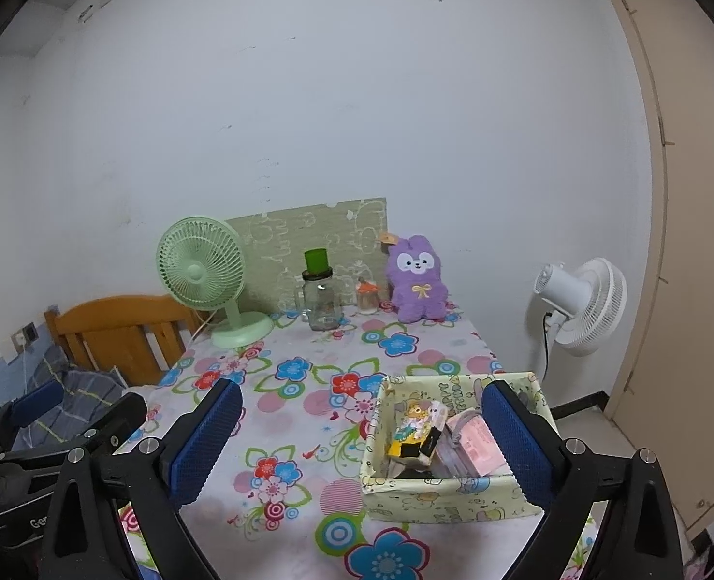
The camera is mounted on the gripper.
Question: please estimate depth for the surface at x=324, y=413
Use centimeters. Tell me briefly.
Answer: Estimated at 43.8 centimetres.

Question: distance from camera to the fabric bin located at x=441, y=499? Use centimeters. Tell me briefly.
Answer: About 21.1 centimetres from the camera.

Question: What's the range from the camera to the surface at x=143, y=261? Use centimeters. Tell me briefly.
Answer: Approximately 76.7 centimetres.

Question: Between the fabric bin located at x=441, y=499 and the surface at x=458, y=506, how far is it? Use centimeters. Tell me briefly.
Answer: That's roughly 2.5 centimetres.

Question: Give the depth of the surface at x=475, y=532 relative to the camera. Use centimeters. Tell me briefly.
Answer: About 21.6 centimetres from the camera.

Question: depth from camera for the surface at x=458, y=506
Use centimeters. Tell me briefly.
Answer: The depth is 21.4 centimetres.

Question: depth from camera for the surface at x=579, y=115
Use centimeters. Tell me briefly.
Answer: Around 62.4 centimetres.

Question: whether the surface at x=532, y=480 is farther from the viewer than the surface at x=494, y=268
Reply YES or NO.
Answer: NO.

